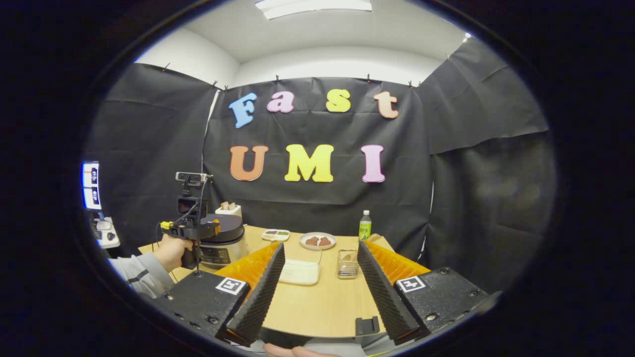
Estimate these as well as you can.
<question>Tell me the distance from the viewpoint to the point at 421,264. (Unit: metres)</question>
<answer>0.981 m</answer>
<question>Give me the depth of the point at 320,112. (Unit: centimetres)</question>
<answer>116.0 cm</answer>
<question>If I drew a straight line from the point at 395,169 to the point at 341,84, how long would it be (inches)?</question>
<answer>36.9 in</answer>
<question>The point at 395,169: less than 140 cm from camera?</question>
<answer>Yes</answer>
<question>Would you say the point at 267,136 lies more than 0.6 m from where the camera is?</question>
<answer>Yes</answer>
